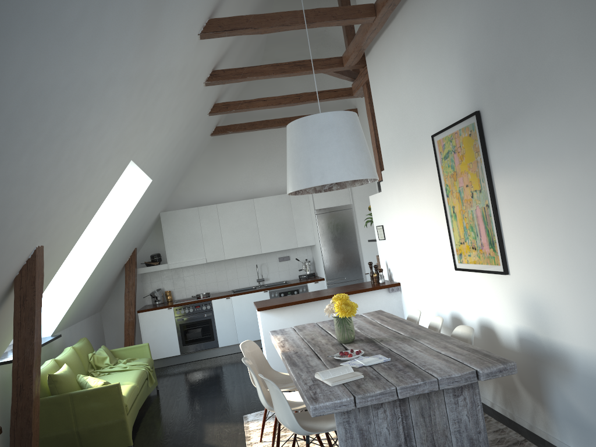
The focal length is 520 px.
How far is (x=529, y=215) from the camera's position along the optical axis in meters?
3.29

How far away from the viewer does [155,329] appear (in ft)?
25.6

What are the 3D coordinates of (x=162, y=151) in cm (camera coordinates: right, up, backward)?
(-153, 81, -580)

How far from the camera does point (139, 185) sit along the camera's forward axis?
6.22 metres

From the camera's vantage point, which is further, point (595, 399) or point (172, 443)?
point (172, 443)

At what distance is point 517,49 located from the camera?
3148 millimetres

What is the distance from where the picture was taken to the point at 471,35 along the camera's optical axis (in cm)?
364

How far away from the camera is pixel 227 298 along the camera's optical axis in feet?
26.2

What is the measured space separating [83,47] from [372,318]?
3261 millimetres

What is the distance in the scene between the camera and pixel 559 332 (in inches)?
125

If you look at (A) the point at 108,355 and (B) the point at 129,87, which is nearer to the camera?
(B) the point at 129,87

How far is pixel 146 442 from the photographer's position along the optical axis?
185 inches

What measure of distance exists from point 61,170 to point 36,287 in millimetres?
974

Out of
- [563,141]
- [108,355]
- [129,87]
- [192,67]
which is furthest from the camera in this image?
[108,355]

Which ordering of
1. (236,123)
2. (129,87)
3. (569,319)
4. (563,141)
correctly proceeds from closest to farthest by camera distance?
(563,141)
(569,319)
(129,87)
(236,123)

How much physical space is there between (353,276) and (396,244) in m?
2.43

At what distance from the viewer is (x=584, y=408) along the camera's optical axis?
120 inches

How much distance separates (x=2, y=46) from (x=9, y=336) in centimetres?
320

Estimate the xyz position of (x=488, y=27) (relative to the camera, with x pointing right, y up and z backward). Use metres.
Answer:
(1.26, 1.30, -3.42)

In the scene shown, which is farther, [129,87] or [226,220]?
[226,220]

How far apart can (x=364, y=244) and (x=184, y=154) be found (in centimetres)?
317

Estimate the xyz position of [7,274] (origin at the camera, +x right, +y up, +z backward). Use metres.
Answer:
(-2.00, -0.35, -3.56)

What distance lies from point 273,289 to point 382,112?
3609mm
